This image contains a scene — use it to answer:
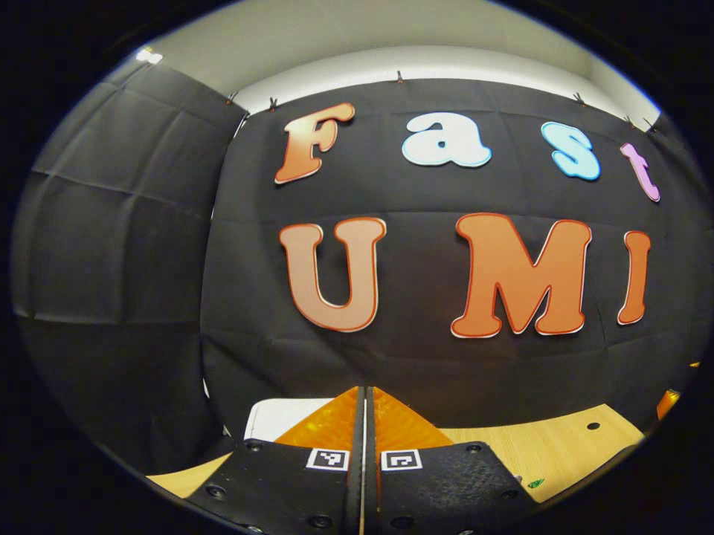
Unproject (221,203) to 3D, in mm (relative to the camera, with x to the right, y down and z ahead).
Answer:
(-554, -298, 827)

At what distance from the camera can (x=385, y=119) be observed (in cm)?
69.8

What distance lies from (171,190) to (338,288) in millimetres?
731

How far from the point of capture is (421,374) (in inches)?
22.18

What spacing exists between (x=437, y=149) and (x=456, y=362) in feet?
2.275

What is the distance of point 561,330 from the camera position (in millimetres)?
425

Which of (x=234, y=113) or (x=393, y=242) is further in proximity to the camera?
(x=234, y=113)

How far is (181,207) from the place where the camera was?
681 millimetres

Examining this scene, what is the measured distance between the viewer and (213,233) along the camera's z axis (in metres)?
0.809

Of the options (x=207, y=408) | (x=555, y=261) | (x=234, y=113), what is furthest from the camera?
(x=234, y=113)

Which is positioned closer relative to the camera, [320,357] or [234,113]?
[320,357]

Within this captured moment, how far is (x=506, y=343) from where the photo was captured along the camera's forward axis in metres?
0.497

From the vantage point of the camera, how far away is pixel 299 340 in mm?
700

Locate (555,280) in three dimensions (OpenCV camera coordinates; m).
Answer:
(0.495, 0.035, 0.444)

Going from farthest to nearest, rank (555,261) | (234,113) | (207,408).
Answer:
(234,113), (207,408), (555,261)

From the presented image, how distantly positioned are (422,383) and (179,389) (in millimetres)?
830

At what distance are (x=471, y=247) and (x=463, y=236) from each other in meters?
0.036

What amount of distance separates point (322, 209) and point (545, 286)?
68.4 centimetres

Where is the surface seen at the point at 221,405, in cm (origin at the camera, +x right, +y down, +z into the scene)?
(-56.6, 64.2, 70.7)

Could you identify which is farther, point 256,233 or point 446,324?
point 256,233

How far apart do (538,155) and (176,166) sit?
122.9 cm

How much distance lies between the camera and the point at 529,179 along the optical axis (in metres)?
0.491

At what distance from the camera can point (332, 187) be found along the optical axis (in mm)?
720
